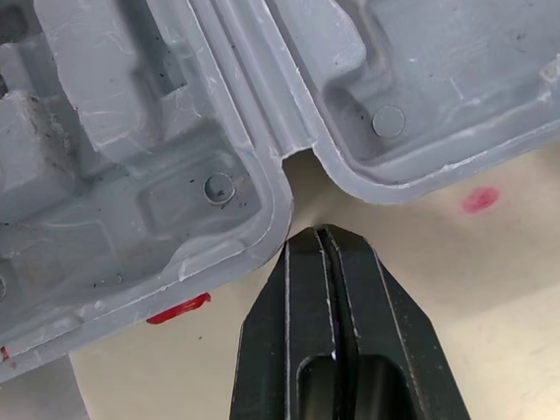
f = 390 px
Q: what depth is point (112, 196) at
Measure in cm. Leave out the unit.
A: 10.5
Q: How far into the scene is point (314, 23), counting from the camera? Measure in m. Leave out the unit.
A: 0.089
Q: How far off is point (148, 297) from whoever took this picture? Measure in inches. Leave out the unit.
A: 3.4
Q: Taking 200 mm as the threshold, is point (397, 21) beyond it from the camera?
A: No.
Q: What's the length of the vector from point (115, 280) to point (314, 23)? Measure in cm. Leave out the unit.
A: 8.5
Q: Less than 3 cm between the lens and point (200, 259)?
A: No.
